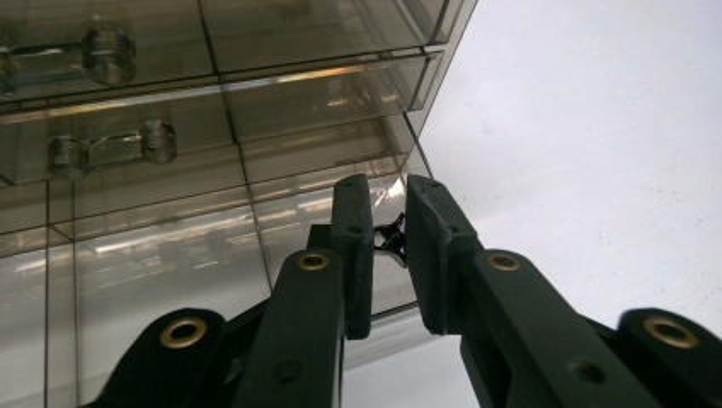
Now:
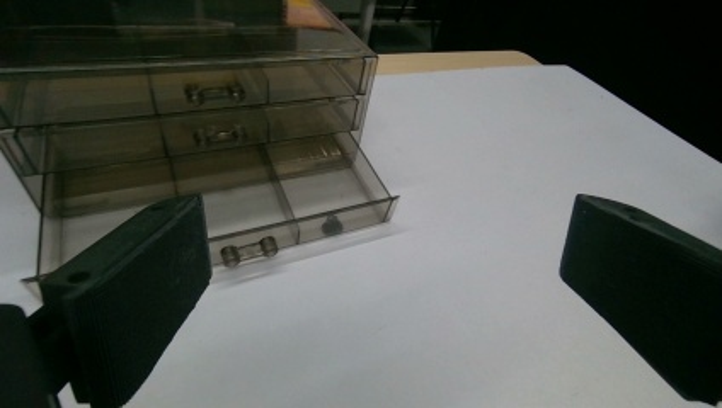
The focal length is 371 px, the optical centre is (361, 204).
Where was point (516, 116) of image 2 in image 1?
[690, 59]
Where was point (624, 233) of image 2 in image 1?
on the gripper
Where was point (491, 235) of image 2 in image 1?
hidden
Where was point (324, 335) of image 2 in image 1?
out of view
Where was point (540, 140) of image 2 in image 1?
out of view
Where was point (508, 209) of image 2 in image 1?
[677, 268]
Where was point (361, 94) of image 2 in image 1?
[439, 43]
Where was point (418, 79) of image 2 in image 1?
out of view
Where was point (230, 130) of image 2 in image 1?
[140, 130]
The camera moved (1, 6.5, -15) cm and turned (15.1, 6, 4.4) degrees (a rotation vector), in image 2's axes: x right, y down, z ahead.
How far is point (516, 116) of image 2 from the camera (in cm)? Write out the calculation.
In image 1: (690, 59)
Lens distortion: small
Without the rotation = (690, 59) rotated by (-15.1, -6, -4.4) degrees = (601, 150)
Disparity in x = 601 − 516 = 85 px
Pixels from centre = 601 − 361 = 240 px
Depth = (focal length × move right − pixels from centre × move ahead) ÷ disparity = (371 × 1 − 240 × (-15)) ÷ 85 = (371 − (-3600)) ÷ 85 = 3971 ÷ 85 = 46.7 cm
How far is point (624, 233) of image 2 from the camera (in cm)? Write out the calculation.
In image 1: it moves with the camera, so can't triangulate
Estimated depth ≈ 7.8 cm
